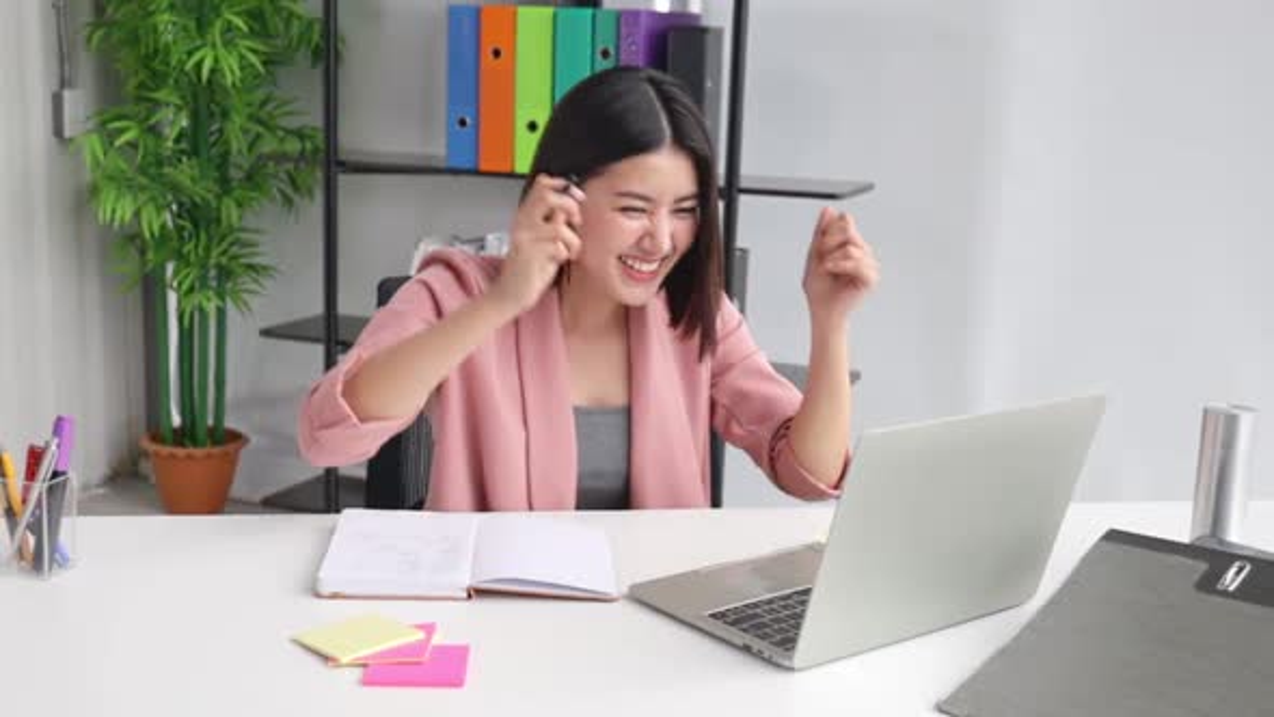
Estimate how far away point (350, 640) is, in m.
1.200
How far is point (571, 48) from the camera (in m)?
2.924
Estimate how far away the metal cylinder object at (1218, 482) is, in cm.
149.0
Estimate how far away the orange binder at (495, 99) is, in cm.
298.4
